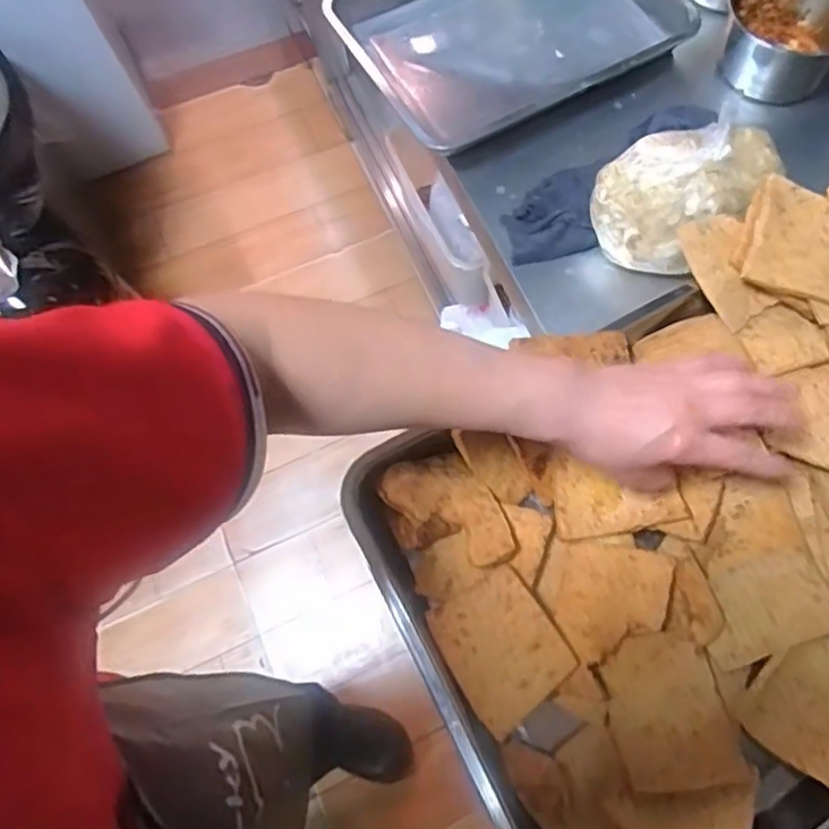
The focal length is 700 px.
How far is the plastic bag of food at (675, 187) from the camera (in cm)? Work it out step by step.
Edge pixels: (753, 127), (618, 266)
Physical size ≈ 20.1 cm
Size in the image = √((753 - 618)² + (266 - 127)²) = 194 px
Distance from the camera = focal length × physical size / size in the image = 700 × 20.1 / 194 = 72.5 cm
